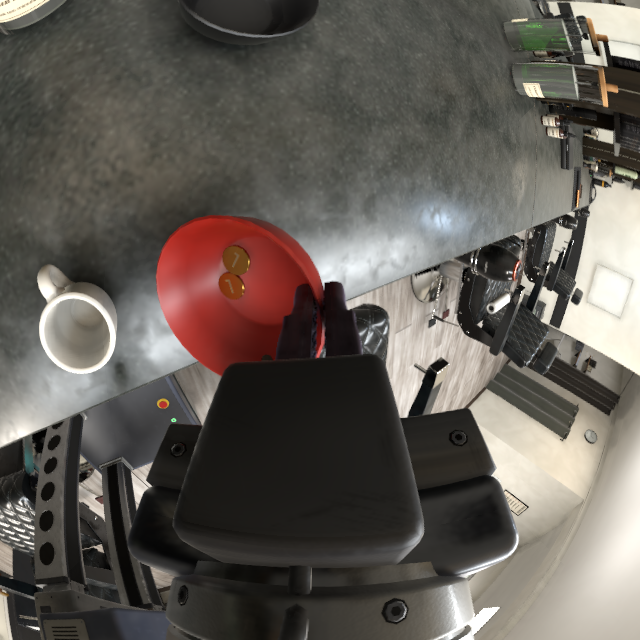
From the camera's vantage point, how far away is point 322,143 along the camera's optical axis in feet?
0.775

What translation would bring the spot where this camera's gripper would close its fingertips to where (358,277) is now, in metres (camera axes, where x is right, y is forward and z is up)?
(0.047, 0.166, 0.037)

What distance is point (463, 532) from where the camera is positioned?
35mm

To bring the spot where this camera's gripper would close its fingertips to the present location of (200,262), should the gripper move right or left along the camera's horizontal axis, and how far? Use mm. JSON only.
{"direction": "left", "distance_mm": 87}

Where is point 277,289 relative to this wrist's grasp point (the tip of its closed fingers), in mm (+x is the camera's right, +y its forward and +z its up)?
(-31, 30, 7)

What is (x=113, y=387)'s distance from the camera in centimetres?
21.4

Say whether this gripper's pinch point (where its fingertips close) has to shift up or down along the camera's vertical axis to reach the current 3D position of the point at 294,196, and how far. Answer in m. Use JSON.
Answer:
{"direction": "up", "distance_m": 0.103}

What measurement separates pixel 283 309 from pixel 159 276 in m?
0.093

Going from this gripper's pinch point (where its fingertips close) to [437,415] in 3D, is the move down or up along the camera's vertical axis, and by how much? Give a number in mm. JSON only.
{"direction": "down", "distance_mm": 39}

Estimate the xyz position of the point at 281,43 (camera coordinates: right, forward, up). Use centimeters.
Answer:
(-3.6, 16.4, 25.9)

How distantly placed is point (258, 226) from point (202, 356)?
115mm

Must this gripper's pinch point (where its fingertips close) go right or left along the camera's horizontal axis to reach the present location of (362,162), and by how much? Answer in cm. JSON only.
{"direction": "right", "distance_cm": 4.7}

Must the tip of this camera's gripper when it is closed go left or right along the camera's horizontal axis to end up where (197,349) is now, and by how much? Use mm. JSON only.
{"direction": "left", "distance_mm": 92}

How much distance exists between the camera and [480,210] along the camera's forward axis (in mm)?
439

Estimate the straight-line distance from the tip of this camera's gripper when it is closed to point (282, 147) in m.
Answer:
0.156

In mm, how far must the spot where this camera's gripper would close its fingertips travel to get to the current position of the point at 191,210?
136

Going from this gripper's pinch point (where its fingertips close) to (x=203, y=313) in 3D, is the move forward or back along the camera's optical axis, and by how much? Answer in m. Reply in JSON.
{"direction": "forward", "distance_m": 0.035}

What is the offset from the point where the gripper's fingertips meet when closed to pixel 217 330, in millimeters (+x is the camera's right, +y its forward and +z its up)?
(-81, 41, -24)

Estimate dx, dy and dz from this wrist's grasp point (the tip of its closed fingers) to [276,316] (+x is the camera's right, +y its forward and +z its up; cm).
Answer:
(-3.4, 4.3, -1.3)

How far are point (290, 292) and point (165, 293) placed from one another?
90 millimetres
